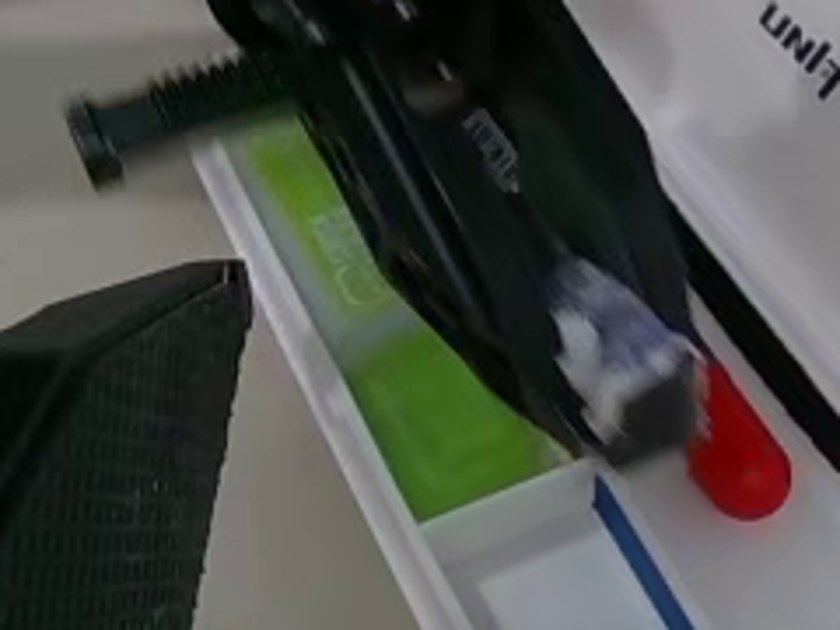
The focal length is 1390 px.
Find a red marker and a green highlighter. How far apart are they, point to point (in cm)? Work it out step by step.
Red marker: pixel (743, 470), depth ≈ 25.5 cm
Green highlighter: pixel (456, 446), depth ≈ 25.1 cm
Gap across the image ≈ 5.3 cm
Depth gap = 25.5 − 25.1 = 0.4 cm
Total distance = √(gap across the image² + depth gap²) = √(5.3² + 0.4²) = 5.3 cm
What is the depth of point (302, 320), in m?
0.270
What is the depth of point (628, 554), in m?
0.248
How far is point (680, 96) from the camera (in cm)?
31.0
